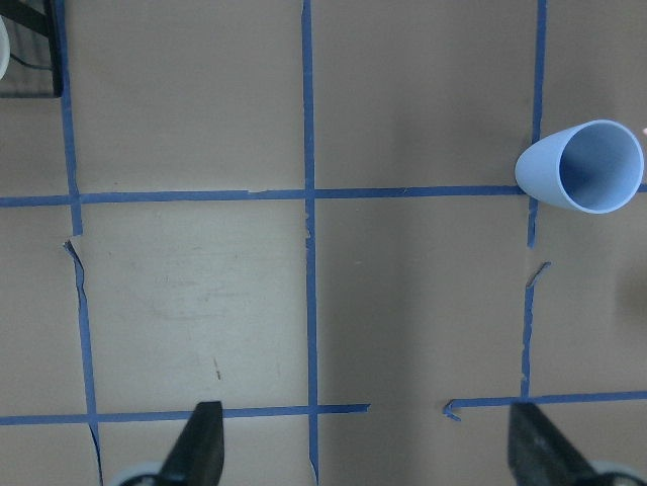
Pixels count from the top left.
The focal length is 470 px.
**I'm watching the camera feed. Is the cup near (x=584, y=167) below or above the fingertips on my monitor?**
Above

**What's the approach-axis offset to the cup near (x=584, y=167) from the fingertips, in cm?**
Roughly 32.7cm

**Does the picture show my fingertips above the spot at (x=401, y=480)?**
Yes

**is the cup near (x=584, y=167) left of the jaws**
No

